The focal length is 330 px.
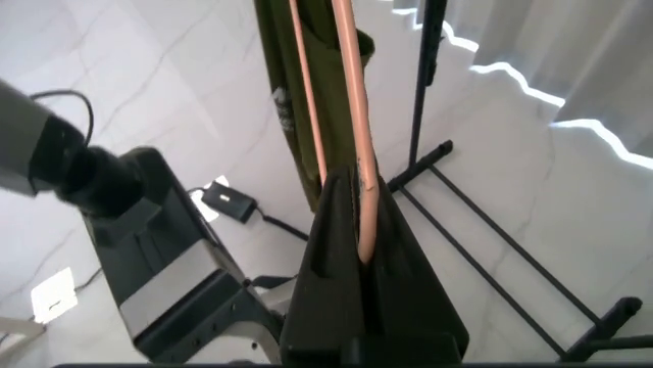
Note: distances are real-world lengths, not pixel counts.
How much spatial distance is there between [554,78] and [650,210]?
1.808ft

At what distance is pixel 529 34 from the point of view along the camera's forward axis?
4.058ft

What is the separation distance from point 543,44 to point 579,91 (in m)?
0.216

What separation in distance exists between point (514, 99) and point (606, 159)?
383 millimetres

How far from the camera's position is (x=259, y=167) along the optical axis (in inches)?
52.19

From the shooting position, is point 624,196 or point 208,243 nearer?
point 208,243

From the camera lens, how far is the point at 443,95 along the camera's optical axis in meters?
1.387

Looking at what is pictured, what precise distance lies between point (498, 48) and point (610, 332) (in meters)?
1.068

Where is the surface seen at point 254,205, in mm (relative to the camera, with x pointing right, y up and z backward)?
(-257, -81, -1222)

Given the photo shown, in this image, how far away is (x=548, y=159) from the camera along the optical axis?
1.180m

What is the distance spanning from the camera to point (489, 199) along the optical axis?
1150mm

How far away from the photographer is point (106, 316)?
112.8 cm

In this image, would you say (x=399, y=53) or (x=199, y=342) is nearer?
(x=199, y=342)

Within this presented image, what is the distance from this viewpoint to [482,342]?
95.6 cm

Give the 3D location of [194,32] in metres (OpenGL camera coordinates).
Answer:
(-0.704, 0.823, -1.775)

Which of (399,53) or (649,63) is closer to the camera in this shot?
(649,63)

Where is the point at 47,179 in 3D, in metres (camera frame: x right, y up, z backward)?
(-0.322, 0.005, -0.378)

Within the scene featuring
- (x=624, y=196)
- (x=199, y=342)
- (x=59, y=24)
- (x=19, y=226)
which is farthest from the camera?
(x=59, y=24)

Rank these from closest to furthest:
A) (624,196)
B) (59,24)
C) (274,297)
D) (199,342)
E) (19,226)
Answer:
(199,342), (274,297), (624,196), (19,226), (59,24)

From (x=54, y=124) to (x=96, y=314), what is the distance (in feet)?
3.427

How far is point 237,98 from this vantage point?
4.950ft

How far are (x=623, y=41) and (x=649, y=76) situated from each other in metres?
0.133

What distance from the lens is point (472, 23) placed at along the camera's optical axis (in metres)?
1.410
